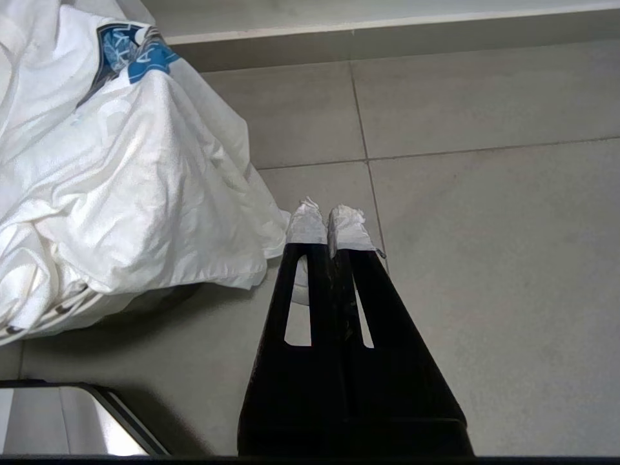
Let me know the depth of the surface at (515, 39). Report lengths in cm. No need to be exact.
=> About 87cm.
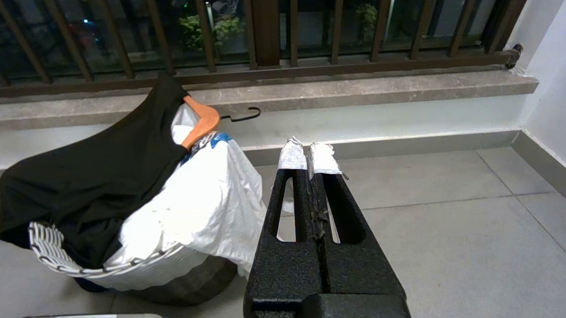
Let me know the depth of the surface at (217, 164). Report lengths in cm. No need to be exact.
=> About 53cm.
